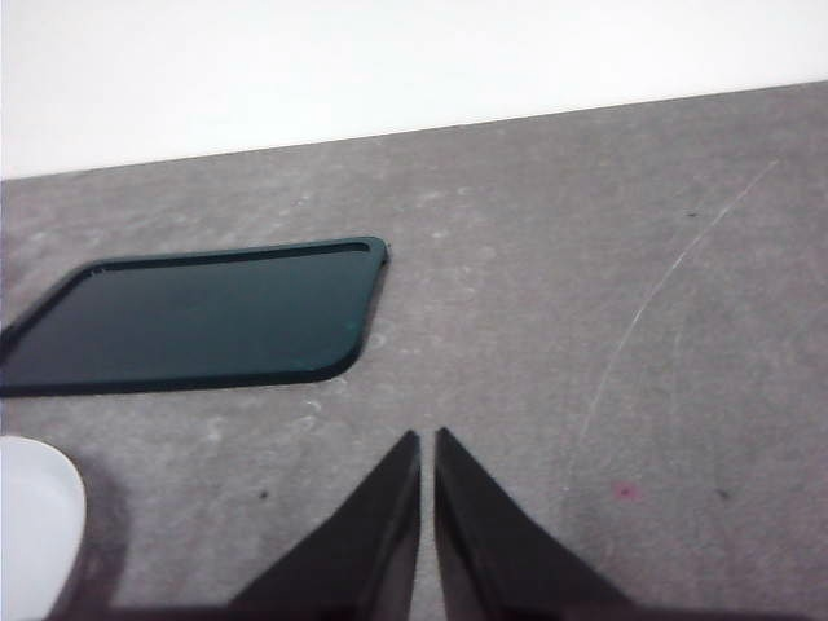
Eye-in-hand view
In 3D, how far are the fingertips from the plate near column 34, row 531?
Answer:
Approx. 240 mm.
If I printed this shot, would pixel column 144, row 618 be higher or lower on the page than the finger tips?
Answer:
Lower.
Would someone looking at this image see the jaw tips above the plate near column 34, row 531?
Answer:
Yes.
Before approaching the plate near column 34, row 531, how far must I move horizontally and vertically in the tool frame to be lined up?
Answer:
178 mm left, 119 mm down.
